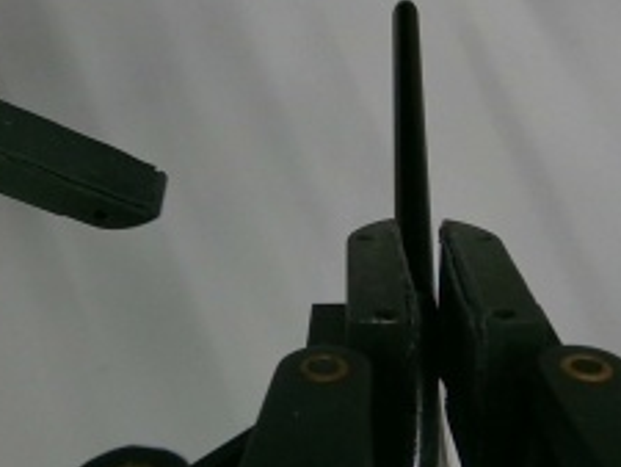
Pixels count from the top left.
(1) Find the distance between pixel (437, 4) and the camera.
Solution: Roughly 23.5 cm.
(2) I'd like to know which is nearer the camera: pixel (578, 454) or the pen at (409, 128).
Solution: Pixel (578, 454) is closer.
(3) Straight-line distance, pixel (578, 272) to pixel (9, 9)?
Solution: approx 23.9 cm
